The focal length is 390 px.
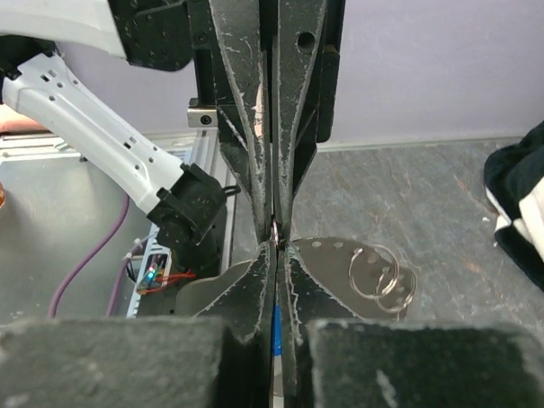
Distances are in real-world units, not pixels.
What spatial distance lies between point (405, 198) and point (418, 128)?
8.93 inches

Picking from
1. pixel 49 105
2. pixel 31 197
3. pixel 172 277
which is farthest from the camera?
pixel 31 197

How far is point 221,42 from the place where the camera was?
0.509ft

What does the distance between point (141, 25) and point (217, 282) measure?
33.7 cm

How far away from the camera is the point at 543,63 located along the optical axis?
670mm

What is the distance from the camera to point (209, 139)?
2.496ft

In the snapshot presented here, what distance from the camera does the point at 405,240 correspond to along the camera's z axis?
1.829 ft

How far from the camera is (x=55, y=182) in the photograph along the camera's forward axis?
2.313 feet

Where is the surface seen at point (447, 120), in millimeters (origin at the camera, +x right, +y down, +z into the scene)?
(348, -165, 759)

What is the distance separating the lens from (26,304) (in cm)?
53.2

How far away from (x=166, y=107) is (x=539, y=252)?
2.140 ft

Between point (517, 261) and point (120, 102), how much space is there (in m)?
0.710

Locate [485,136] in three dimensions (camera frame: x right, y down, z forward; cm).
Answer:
(43.4, -13.8, 77.6)

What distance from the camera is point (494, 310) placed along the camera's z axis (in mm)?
472

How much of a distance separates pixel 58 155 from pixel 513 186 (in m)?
0.794

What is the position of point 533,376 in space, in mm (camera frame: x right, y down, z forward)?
(20, 13, 29)

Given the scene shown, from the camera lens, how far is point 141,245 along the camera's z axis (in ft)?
1.927

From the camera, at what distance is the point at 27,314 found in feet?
1.707

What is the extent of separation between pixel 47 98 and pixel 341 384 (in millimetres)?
460

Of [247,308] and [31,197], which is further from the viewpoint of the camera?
[31,197]

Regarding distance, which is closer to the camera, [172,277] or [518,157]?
[172,277]

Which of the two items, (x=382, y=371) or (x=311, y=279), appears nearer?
(x=382, y=371)

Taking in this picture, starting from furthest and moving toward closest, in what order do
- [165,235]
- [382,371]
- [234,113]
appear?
1. [165,235]
2. [234,113]
3. [382,371]
